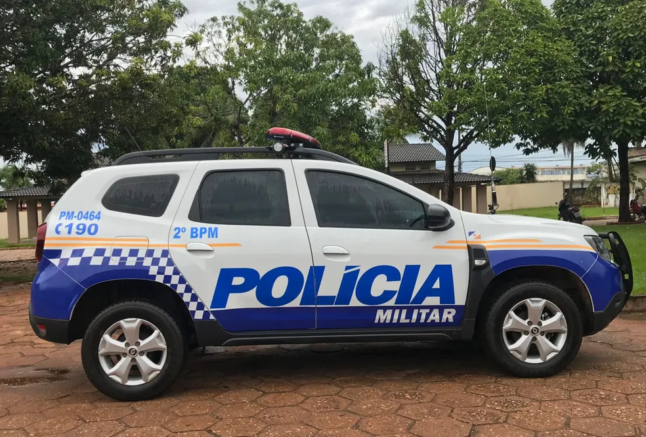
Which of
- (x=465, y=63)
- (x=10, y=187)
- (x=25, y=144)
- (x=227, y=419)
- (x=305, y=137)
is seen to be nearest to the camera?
(x=227, y=419)

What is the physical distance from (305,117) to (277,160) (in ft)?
41.4

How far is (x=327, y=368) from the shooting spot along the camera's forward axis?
452cm

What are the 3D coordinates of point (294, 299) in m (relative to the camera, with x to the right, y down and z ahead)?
(-0.20, 0.58, 3.82)

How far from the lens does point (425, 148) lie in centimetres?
4009

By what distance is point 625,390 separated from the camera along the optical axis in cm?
376

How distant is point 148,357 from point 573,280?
327cm

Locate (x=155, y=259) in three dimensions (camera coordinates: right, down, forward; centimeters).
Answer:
(-118, 29, 376)

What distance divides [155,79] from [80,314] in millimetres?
8249

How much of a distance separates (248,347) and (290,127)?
11.3 m

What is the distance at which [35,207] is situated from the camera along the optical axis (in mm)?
30953

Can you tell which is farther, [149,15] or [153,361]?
[149,15]

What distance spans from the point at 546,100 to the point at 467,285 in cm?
1457

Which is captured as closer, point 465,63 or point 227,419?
point 227,419

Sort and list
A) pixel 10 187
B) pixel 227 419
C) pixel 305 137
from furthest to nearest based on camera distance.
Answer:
pixel 10 187
pixel 305 137
pixel 227 419

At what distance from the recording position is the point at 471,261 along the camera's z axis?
155 inches

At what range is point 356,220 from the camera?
3.96 meters

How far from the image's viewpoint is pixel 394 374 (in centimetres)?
428

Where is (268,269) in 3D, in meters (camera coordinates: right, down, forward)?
(-0.38, 0.36, 3.79)

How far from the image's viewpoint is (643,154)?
2739 cm

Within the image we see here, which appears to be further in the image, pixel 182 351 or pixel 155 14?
pixel 155 14

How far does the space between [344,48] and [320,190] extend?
1509 cm

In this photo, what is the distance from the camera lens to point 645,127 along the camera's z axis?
53.2 feet
